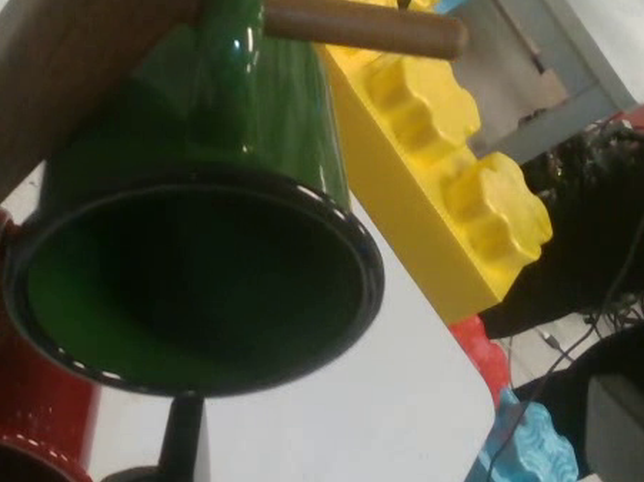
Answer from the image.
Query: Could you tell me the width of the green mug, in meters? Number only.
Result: 0.086
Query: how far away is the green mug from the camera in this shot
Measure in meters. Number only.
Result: 0.243
